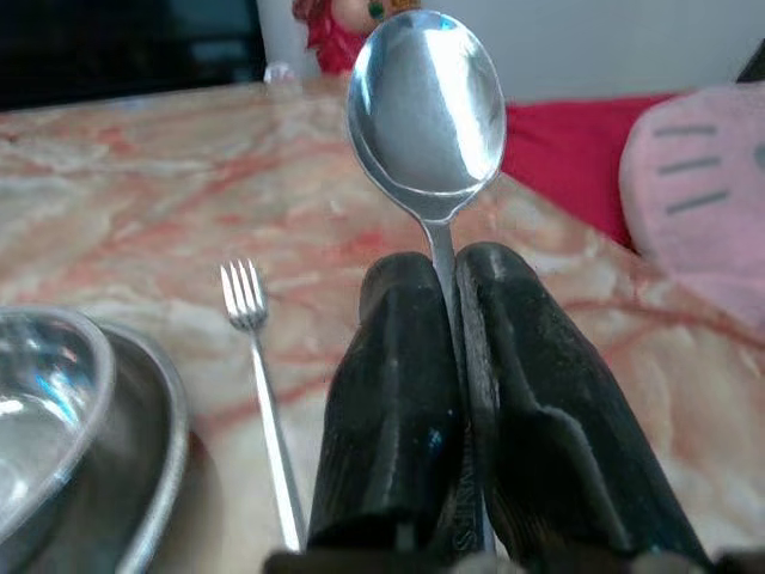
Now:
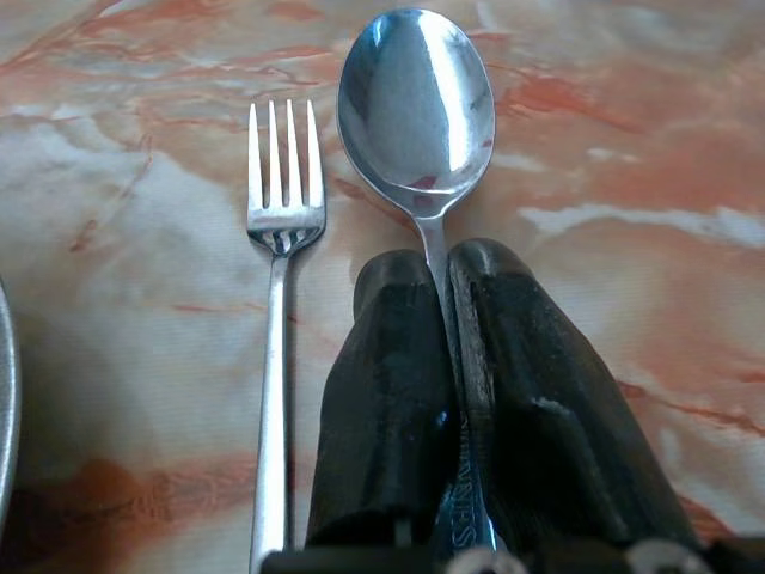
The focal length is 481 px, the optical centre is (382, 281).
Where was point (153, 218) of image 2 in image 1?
[185, 326]
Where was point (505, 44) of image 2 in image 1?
[346, 220]
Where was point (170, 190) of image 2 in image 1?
[189, 313]
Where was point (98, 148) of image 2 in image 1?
[141, 302]
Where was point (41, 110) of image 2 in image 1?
[99, 291]
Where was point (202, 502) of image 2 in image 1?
[246, 414]
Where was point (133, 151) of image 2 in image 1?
[162, 300]
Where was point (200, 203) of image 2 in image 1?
[207, 316]
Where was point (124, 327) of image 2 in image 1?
[187, 369]
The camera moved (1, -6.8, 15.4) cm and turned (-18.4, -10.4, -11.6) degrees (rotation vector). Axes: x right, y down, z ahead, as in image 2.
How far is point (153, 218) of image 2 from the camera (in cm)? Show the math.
Match in image 1: (185, 326)
Lens distortion: small
With the camera's turn undone = (185, 326) rotated by (18.4, 10.4, 11.6) degrees = (287, 140)
Shift in x = 287 - 153 = 134 px
Pixels from centre = 287 - 382 = -95 px
Depth = (focal length * move right - pixels from centre * move ahead) / shift = (481 * 1 - (-95) * 15.4) / 134 = (481 - (-1463)) / 134 = 1944 / 134 = 14.5 cm
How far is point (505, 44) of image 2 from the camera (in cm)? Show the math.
Match in image 1: (346, 220)
Lens distortion: small
With the camera's turn undone = (346, 220) rotated by (18.4, 10.4, 11.6) degrees = (466, 53)
Shift in x = 466 - 505 = -39 px
Pixels from centre = 466 - 382 = 84 px
Depth = (focal length * move right - pixels from centre * move ahead) / shift = (481 * 1 - 84 * 15.4) / (-39) = (481 - 1293.6) / (-39) = -812.6 / (-39) = 20.8 cm
